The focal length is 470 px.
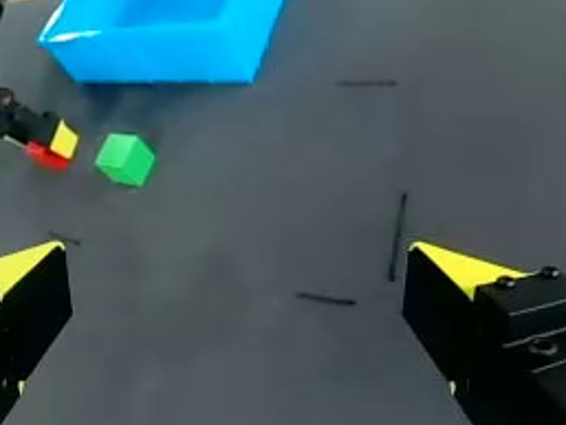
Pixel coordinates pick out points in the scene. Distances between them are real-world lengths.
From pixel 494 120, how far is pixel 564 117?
0.168ft

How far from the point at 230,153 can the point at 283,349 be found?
0.156 meters

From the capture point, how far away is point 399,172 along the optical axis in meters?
0.299

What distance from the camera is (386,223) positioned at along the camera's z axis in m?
0.287

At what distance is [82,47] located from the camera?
1.261 feet

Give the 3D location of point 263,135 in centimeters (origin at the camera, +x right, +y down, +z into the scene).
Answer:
(-1.5, -5.8, 35.0)

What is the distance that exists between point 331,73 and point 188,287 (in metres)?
0.195

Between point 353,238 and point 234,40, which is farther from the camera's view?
point 234,40

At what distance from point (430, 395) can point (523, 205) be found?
122mm

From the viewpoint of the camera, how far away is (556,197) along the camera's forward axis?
9.91 inches

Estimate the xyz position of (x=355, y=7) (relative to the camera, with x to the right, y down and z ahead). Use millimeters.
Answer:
(66, -177, 379)

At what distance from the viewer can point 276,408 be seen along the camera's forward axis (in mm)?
257

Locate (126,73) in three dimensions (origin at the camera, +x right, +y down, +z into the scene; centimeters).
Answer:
(-14.9, -12.8, 41.1)

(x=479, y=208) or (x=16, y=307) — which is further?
(x=479, y=208)

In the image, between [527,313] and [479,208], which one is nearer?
[527,313]

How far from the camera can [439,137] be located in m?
0.299

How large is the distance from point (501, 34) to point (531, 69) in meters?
0.043

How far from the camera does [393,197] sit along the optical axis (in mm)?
293

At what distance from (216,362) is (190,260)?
76mm

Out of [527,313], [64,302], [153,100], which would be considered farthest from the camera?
[153,100]

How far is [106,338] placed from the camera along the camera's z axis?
0.313m

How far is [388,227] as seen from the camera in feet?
0.933

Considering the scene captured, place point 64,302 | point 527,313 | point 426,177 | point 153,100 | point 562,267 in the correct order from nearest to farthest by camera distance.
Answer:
point 527,313, point 64,302, point 562,267, point 426,177, point 153,100
